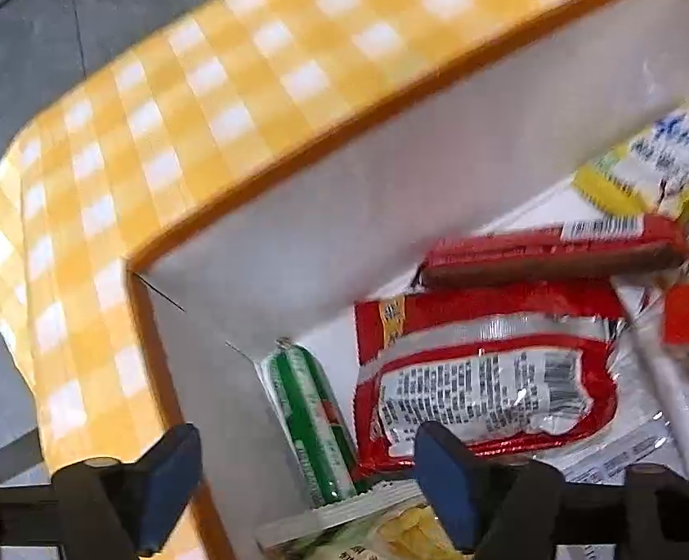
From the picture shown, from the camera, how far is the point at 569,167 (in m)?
0.284

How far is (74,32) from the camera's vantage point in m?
1.393

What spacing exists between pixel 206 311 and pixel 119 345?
0.119 metres

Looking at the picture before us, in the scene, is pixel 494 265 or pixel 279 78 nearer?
pixel 494 265

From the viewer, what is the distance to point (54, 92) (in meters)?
1.284

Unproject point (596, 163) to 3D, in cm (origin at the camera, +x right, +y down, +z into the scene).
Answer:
(12.6, -5.8, 28.3)

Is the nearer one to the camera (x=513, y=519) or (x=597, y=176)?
(x=513, y=519)

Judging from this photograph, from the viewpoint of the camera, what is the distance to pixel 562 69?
0.738ft

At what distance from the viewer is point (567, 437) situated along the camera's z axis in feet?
0.704

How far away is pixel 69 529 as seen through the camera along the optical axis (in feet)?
0.247

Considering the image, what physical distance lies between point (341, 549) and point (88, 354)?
0.748 ft

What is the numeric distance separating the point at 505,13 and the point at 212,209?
25.8cm

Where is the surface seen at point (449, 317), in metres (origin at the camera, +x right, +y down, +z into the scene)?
(0.044, 0.015, 0.251)

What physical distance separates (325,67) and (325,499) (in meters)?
0.274

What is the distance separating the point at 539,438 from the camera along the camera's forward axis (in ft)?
0.711

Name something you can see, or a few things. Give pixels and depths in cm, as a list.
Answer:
- yellow checked tablecloth (305,56): 40.0 cm
- green sausage stick (310,423): 25.7 cm
- red bag (485,391): 22.4 cm

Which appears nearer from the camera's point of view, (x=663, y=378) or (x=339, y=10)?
(x=663, y=378)

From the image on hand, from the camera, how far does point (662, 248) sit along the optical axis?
216mm
